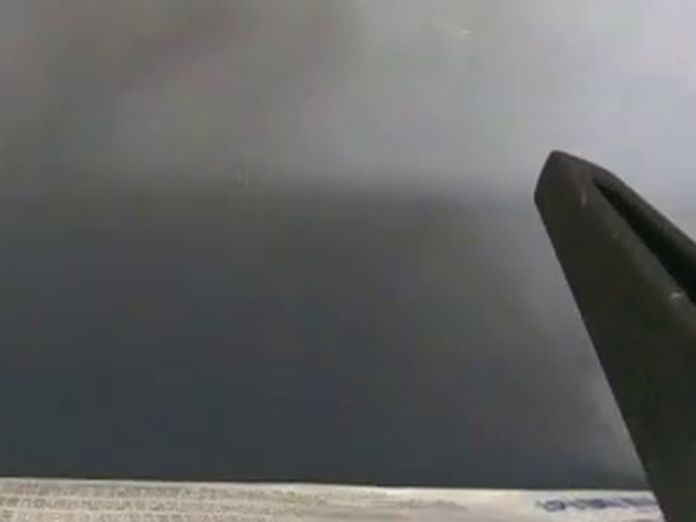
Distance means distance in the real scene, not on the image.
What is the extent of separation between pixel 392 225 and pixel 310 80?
38 mm

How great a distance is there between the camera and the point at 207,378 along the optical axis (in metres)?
0.155

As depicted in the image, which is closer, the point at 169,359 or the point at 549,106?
the point at 169,359

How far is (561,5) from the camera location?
0.202 m

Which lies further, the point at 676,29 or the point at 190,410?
the point at 676,29

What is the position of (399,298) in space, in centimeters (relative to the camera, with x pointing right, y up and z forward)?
(1.0, -0.8, 17.1)

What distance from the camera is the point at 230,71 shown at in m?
0.170

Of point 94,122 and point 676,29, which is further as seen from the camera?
point 676,29

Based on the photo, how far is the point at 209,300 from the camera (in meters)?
0.158

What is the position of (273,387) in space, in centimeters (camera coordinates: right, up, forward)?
(-1.6, -2.6, 15.9)

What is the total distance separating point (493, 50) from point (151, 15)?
83mm

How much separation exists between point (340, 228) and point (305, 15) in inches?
2.06

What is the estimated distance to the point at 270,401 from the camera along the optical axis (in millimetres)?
158

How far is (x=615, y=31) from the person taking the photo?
20.6cm

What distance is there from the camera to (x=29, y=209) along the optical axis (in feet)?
0.492

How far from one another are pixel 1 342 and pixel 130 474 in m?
0.036

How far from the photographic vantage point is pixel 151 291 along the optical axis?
0.155 m
